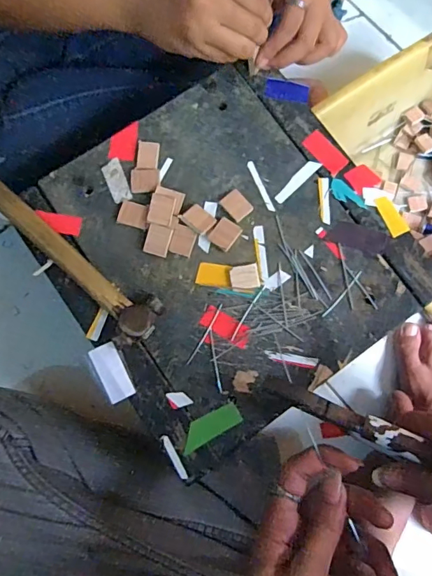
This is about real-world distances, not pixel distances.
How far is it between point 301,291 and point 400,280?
84 mm

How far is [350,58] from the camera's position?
62.9 centimetres

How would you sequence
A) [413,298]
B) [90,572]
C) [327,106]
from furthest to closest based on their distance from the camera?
[327,106] > [90,572] > [413,298]

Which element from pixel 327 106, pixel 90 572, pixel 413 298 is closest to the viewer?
pixel 413 298

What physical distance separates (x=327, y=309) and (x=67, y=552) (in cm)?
31.4

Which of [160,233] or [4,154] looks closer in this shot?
[160,233]

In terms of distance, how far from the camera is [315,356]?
37.6 centimetres

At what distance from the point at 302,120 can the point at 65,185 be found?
0.216 m

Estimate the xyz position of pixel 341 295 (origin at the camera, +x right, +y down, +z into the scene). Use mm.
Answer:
(105, 5, 383)

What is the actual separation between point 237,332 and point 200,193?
0.406ft

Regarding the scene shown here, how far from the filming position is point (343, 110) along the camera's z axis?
19.99 inches

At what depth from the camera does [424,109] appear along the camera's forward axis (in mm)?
592

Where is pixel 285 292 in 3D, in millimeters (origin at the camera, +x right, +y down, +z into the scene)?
(58, 3, 386)

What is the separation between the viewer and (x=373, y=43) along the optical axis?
631 millimetres

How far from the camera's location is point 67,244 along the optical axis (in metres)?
0.385

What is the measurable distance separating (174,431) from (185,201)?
18.7 centimetres

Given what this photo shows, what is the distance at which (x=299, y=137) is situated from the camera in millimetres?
407

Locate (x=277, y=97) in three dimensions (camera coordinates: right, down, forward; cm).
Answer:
(5.6, -17.3, 41.4)

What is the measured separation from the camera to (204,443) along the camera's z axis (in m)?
0.371

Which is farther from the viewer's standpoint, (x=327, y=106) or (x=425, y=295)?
(x=327, y=106)

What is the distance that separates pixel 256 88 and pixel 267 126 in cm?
3.8

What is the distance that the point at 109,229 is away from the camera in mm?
404
